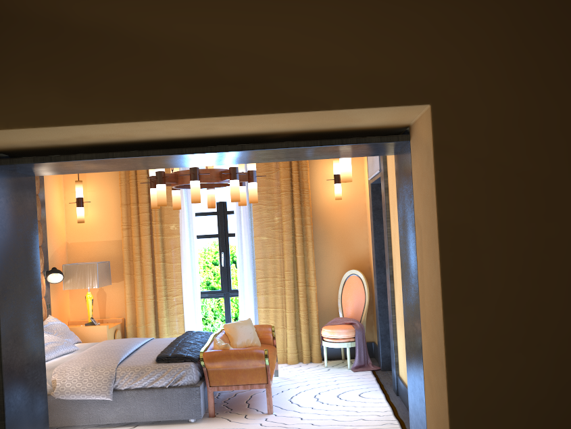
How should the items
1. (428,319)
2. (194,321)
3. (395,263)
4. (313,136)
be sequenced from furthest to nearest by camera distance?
(194,321) > (395,263) > (313,136) > (428,319)

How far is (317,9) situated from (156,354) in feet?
12.7

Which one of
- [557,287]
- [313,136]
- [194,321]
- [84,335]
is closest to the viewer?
[557,287]

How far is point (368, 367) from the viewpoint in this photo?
700cm

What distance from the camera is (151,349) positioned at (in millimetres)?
5944

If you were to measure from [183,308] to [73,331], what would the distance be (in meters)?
1.32

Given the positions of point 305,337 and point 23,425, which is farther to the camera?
point 305,337

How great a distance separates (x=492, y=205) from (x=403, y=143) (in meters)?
0.81

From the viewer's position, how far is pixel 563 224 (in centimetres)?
289

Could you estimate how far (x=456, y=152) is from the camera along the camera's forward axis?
292 cm

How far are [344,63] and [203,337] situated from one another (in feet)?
13.5

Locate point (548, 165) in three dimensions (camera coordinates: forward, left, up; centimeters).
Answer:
(290, -128, 24)

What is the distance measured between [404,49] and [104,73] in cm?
147

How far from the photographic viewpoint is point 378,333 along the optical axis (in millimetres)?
6885

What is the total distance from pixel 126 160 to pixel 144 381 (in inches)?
96.4

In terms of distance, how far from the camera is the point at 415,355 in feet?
12.0

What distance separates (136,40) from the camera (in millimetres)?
2973

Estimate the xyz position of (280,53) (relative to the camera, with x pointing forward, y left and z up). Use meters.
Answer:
(2.95, 0.03, 0.79)

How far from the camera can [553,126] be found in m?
2.91

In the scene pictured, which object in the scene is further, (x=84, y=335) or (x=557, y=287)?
(x=84, y=335)

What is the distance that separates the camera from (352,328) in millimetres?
7001

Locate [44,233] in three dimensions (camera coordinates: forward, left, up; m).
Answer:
(7.01, 2.81, -0.23)

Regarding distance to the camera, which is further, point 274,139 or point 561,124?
point 274,139
